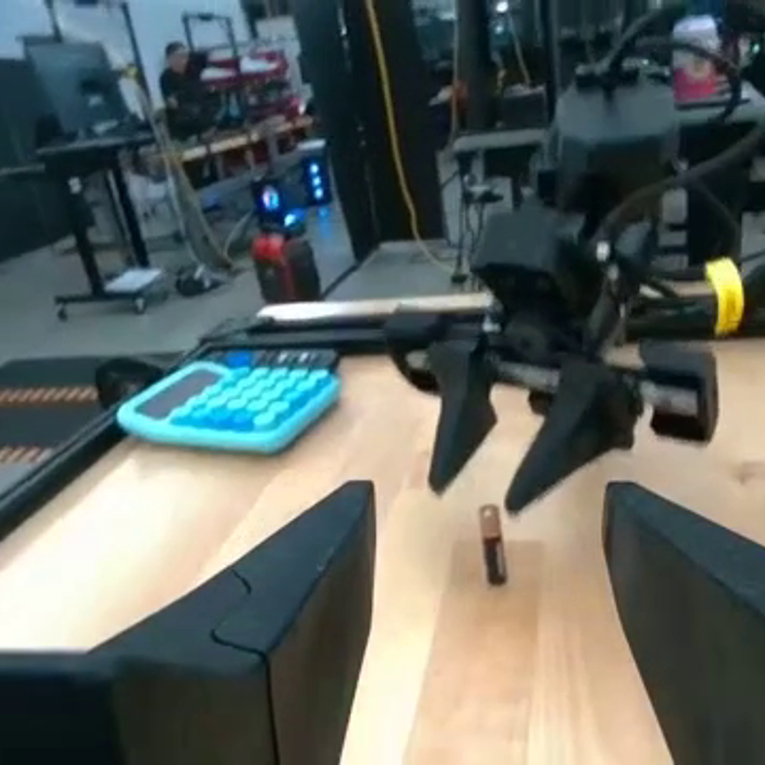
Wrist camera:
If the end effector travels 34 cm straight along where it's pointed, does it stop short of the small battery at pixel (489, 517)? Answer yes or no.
no
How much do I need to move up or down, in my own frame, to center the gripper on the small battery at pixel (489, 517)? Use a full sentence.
On the wrist cam picture, the small battery at pixel (489, 517) is away from where the fingers aim, vertically, by 12 cm down.
